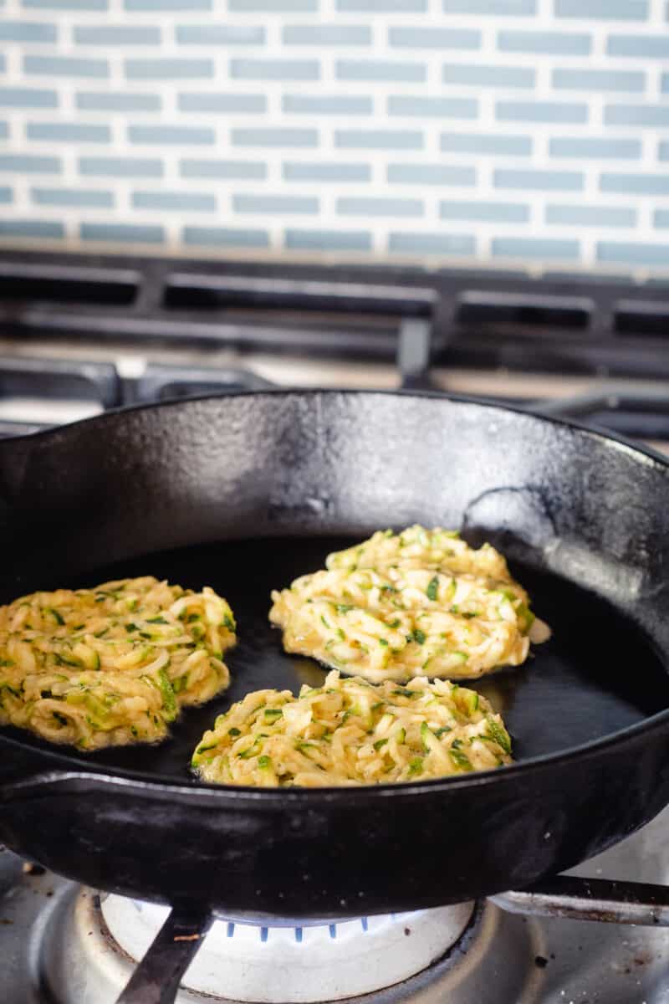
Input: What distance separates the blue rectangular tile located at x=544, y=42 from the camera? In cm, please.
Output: 100.0 centimeters
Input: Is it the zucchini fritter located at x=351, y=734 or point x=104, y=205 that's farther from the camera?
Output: Point x=104, y=205
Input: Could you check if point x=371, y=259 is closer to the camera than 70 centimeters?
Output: No
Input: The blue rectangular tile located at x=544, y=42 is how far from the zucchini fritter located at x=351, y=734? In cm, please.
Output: 46.9 centimeters
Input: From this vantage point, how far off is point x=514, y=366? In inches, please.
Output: 38.8 inches
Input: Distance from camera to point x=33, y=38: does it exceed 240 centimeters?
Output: No
